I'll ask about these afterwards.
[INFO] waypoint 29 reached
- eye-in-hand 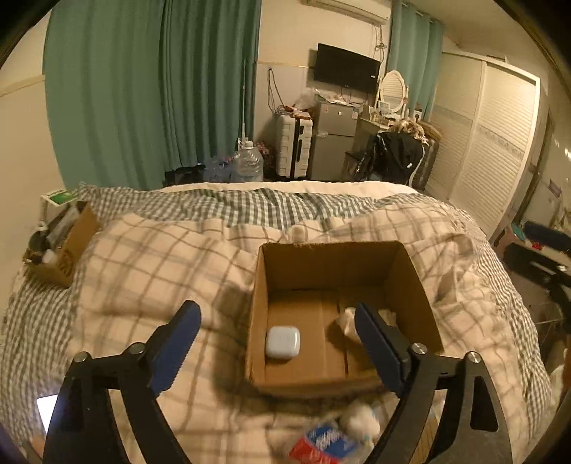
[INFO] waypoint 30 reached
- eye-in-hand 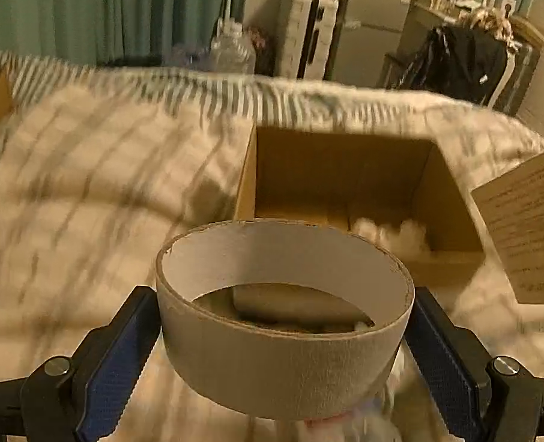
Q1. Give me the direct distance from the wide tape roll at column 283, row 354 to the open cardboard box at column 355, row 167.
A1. 38 centimeters

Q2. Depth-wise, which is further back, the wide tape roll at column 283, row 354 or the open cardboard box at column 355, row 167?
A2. the open cardboard box

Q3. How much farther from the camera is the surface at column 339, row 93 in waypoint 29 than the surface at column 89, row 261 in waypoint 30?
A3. 156 centimeters

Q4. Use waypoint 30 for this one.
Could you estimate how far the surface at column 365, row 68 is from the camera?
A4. 207 centimeters

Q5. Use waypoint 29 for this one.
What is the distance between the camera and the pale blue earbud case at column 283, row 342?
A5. 28 centimeters

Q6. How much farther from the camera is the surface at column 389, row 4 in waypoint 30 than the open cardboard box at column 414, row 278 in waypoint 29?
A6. 156 centimeters

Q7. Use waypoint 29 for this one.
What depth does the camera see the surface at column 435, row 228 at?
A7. 40 centimeters

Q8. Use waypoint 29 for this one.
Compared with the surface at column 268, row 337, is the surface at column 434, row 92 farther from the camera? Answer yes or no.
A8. yes

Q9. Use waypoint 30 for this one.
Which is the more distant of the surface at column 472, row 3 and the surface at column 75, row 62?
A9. the surface at column 472, row 3

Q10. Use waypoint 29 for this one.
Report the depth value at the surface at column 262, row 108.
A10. 191 centimeters

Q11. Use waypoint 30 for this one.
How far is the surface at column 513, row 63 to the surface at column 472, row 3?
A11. 54 centimeters

